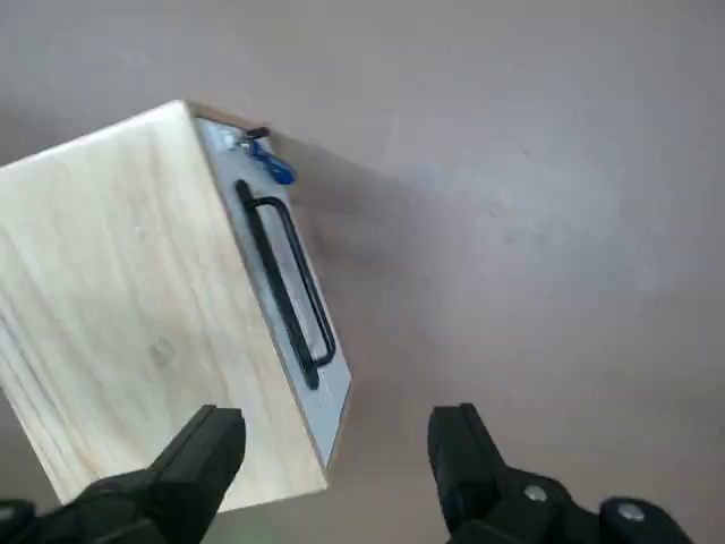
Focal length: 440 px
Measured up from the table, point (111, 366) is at 0.21 m.
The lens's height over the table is 0.54 m.
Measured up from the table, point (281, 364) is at 0.20 m.
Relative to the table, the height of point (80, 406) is 0.21 m.
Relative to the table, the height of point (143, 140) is 0.21 m.
